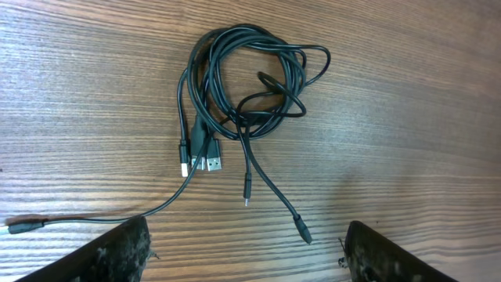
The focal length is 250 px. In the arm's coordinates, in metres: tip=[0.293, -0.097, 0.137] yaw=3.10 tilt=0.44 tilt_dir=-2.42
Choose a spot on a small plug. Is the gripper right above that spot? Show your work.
Small plug: pixel (213, 156)
Going straight down, the gripper lands at: (200, 156)
Offset right in the picture ≈ 0.013 m
Offset up in the picture ≈ -0.002 m
Picture right, in the arm's axes = (cos(yaw), sin(yaw)) = (cos(3.10), sin(3.10)) = (-0.999, 0.042)
Picture up, in the arm's axes = (-sin(yaw), cos(yaw)) = (-0.042, -0.999)
Move = offset right × picture right + offset up × picture up = 0.013 × (-0.999, 0.042) + (-0.002) × (-0.042, -0.999) = (-0.013, 0.003) m
Goal = tip + move = (0.293, -0.097) + (-0.013, 0.003) = (0.280, -0.094) m
Distance to move = √((-0.013)² + 0.003²) = 0.013 m
Lined up (within 0.02 m)? 0.013 < 0.02, so yes
